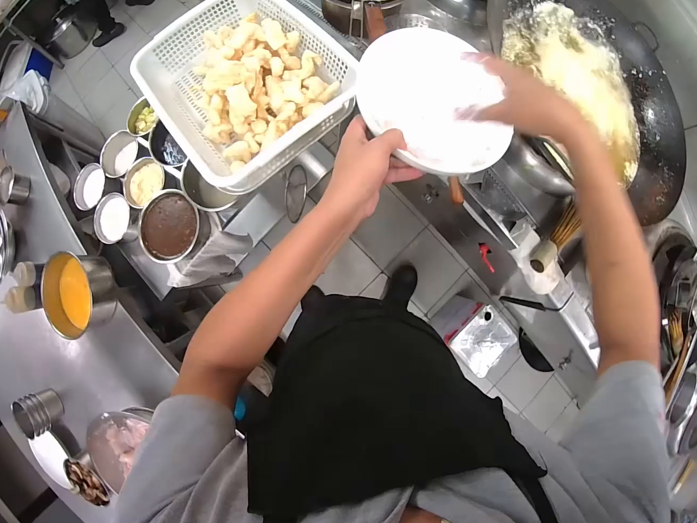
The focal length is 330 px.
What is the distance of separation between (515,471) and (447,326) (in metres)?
1.203

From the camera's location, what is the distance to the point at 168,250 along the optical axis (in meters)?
0.644

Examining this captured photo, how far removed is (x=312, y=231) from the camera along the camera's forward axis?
0.330m

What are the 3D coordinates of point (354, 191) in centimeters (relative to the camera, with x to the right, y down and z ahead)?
(0.6, -7.1, 32.7)

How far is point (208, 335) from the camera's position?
12.99 inches

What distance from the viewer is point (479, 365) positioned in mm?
1235

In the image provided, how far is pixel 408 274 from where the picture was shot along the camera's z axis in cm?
156.8

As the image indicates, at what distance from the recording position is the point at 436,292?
1558 millimetres

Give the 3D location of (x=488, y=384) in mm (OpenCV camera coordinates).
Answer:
(750, 670, 1575)

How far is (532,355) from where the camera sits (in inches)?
53.61

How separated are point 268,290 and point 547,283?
2.542 feet

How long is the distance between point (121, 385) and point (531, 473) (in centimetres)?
88.3

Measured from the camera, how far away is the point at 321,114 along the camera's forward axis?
0.517 metres

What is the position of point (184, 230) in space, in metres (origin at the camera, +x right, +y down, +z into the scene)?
(-0.356, -0.067, 0.649)

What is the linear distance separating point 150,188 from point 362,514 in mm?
811

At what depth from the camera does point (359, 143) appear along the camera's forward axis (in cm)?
34.3
